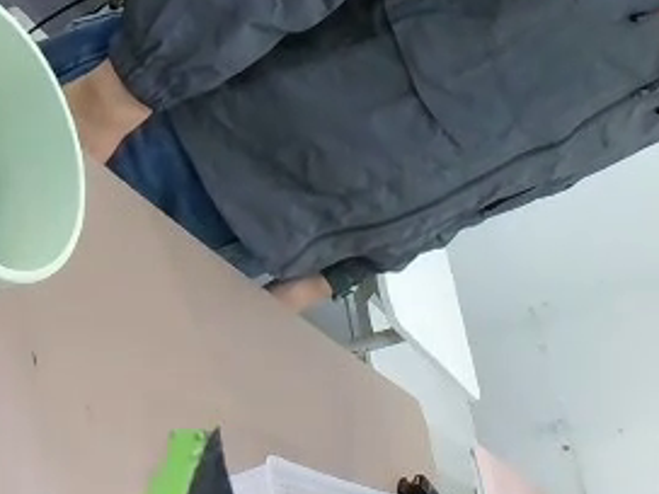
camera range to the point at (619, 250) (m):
3.58
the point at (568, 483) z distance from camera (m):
3.35
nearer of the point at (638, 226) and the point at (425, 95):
point at (425, 95)
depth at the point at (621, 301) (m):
3.56
